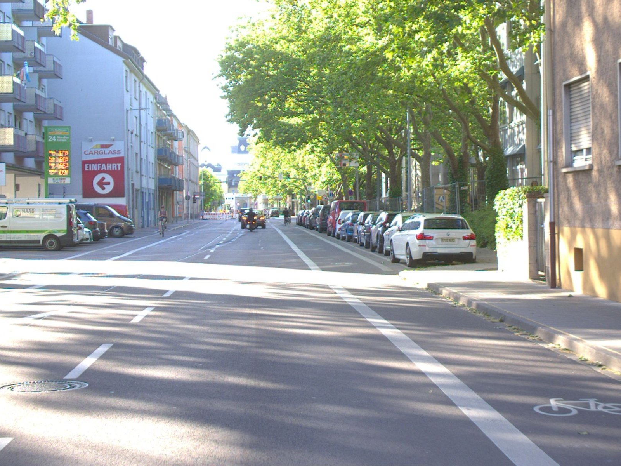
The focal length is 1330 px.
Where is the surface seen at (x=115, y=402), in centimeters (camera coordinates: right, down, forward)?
(-149, 129, 1019)

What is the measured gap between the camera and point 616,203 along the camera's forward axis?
64.9ft

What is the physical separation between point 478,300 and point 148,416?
12361 mm

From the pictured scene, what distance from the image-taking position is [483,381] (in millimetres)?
11492

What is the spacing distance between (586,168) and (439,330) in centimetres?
649

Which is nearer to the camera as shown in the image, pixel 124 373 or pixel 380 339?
pixel 124 373

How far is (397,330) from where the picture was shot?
52.7 ft

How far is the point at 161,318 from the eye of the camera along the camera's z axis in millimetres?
17679

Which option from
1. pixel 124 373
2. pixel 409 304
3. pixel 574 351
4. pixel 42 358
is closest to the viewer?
pixel 124 373

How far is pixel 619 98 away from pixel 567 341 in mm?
5973

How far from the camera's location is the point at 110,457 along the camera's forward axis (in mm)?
8085

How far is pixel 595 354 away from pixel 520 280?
36.5ft

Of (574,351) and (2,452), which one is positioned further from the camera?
(574,351)

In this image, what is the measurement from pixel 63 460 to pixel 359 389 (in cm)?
360

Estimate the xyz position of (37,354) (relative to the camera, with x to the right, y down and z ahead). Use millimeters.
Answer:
(-2760, 1218, 13451)

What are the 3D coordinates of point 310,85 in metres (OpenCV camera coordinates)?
(-0.01, -7.97, 72.28)

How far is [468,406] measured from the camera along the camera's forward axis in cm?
1004

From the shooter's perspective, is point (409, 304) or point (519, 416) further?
point (409, 304)

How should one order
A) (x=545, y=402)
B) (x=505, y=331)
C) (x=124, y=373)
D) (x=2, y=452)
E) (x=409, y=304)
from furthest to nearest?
(x=409, y=304) → (x=505, y=331) → (x=124, y=373) → (x=545, y=402) → (x=2, y=452)

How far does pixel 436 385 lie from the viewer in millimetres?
11119

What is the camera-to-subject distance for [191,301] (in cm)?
2083

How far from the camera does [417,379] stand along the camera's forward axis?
452 inches

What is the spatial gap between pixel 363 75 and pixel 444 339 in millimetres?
37408
